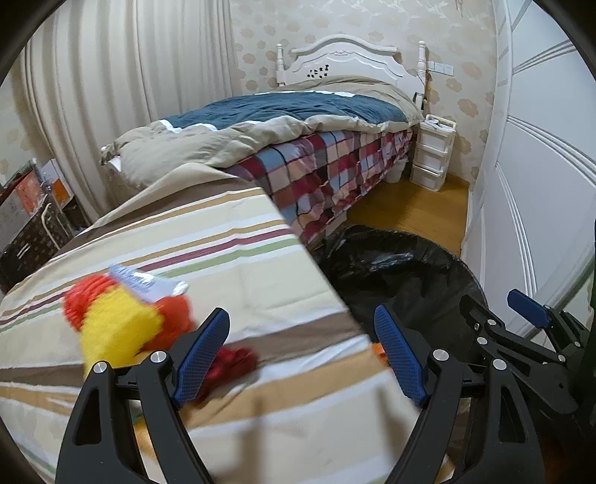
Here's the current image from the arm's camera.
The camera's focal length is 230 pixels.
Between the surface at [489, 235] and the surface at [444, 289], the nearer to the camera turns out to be the surface at [444, 289].
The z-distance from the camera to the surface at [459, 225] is 1.256 metres.
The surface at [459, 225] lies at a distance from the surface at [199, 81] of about 2.496 metres.
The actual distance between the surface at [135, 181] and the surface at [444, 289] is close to 0.700 metres.
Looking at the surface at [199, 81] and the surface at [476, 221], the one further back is the surface at [199, 81].
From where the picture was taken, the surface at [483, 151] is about 1.324 metres away.
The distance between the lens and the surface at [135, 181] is 0.446 metres.
